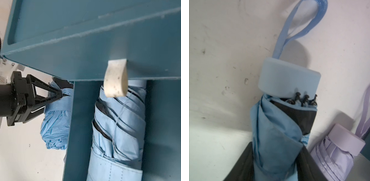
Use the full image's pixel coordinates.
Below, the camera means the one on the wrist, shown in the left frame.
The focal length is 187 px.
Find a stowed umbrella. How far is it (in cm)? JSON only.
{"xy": [116, 150], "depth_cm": 18.5}
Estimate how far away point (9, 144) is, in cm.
56.0
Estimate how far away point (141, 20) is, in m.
0.068
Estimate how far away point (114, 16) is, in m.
0.075
